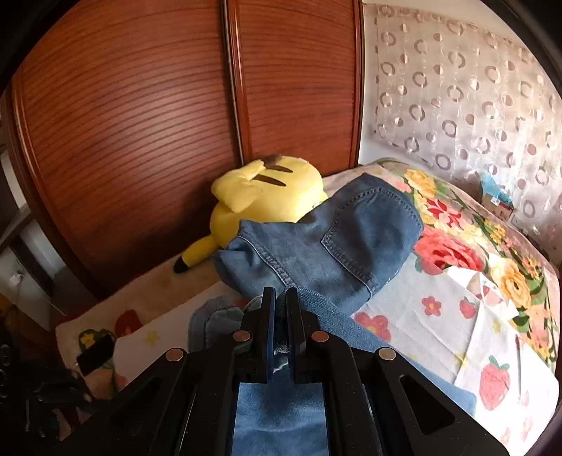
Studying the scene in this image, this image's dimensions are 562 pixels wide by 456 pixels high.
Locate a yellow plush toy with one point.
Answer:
(267,196)

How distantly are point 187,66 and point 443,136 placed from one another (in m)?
1.91

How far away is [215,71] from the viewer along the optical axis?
0.48 meters

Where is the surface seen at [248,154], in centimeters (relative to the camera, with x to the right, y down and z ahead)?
(-9.7, -28.4, 69.4)

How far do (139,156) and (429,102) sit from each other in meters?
2.02

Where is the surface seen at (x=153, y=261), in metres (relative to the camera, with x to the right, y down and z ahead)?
(-0.414, 0.070, 0.663)

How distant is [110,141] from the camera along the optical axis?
398 millimetres

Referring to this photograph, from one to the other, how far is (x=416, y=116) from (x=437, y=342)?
76.58 inches

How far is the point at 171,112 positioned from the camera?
1.555ft

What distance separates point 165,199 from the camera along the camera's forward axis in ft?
1.96

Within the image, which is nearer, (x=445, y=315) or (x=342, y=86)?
(x=445, y=315)

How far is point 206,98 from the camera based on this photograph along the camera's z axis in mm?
514

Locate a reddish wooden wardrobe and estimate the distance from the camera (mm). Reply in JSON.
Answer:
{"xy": [141, 123], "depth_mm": 434}

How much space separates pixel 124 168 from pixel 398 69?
2085 mm

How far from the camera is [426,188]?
103.4 cm

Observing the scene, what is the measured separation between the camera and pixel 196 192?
65.8 centimetres

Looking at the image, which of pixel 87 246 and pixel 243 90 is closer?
pixel 87 246

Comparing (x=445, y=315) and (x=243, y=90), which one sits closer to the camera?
(x=445, y=315)

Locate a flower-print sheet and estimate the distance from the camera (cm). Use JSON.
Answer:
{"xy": [439, 316], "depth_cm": 29.3}

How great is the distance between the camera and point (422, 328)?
0.935 feet
